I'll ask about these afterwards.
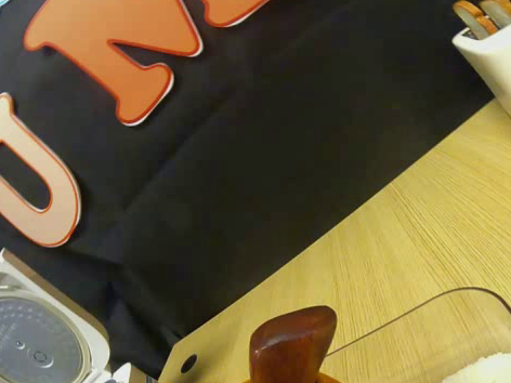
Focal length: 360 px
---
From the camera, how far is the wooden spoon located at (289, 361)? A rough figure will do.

9 centimetres.

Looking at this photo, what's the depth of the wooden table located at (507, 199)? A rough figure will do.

32 centimetres.

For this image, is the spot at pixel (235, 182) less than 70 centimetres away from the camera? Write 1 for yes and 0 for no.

1

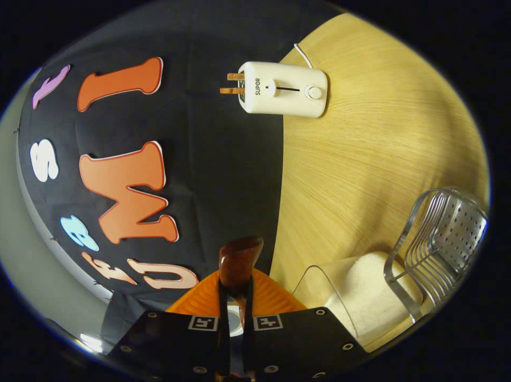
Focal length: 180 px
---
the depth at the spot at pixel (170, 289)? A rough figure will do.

64 centimetres.

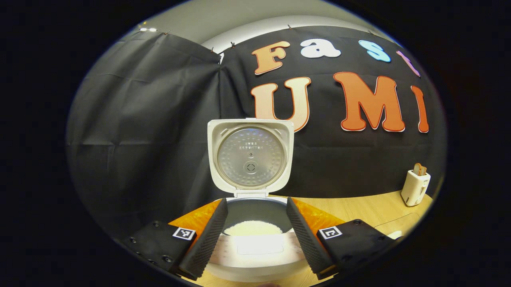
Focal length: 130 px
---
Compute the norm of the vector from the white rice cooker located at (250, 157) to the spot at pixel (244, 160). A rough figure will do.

2 centimetres.

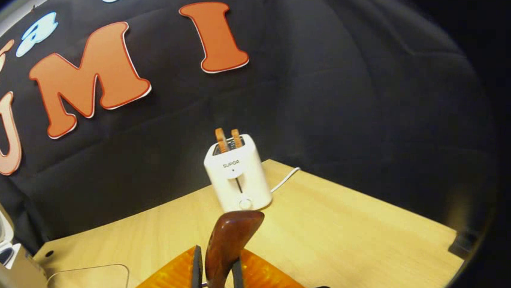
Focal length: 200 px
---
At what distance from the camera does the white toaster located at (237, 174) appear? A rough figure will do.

38 centimetres.

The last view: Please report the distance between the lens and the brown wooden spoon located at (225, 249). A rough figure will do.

9 centimetres.

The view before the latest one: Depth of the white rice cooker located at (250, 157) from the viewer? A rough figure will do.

36 centimetres.

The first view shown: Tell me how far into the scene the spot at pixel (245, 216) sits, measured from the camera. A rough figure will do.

58 centimetres.

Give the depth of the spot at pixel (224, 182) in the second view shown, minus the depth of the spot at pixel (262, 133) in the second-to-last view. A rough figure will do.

15 centimetres.

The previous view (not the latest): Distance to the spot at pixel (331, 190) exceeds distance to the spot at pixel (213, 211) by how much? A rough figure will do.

41 centimetres.

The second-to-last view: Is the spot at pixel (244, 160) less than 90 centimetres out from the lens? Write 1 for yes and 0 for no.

1

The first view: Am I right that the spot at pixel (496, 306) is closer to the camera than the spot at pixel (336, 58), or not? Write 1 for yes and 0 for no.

1

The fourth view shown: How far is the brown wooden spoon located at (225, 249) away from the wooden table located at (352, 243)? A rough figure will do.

27 centimetres.

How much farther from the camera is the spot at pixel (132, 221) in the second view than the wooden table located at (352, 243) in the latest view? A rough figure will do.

18 centimetres.

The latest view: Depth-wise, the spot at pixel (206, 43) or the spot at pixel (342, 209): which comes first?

The spot at pixel (342, 209).

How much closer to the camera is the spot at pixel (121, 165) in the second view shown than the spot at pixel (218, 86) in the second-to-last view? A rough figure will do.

54 centimetres.

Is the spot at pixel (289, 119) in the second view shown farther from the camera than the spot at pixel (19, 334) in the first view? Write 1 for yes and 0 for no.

1

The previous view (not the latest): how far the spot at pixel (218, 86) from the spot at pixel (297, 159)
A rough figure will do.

85 centimetres.

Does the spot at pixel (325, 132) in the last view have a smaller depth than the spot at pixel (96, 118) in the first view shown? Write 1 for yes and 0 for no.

0

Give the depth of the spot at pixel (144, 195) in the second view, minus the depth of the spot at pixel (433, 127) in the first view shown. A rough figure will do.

-8 centimetres.

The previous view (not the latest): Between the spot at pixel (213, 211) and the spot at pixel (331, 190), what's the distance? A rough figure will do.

63 centimetres.

